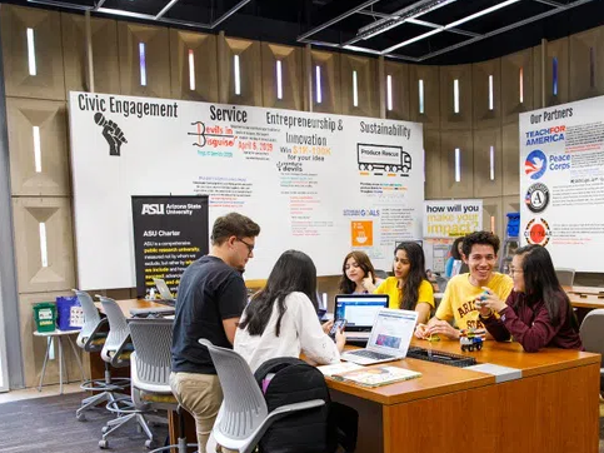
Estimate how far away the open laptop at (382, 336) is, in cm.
316.8
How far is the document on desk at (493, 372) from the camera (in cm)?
264.6
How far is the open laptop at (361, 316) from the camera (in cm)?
388.9
